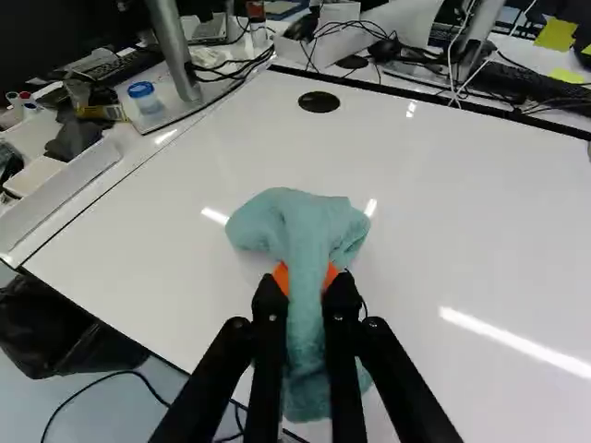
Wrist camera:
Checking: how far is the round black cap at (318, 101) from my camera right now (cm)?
about 46.5 cm

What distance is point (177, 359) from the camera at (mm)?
about 201 mm

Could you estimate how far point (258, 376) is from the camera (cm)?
about 9.7 cm

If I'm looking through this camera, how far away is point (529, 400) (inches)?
about 7.2 in

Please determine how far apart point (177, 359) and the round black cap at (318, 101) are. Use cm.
about 49.6 cm

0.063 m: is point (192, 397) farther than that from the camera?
yes

